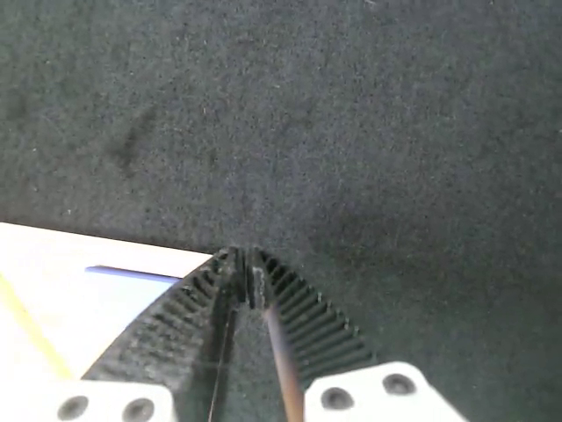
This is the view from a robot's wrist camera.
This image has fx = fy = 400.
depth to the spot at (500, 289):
0.163 metres
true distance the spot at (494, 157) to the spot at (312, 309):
0.111 metres
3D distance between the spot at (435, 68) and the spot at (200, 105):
0.099 metres
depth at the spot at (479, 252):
0.163 metres
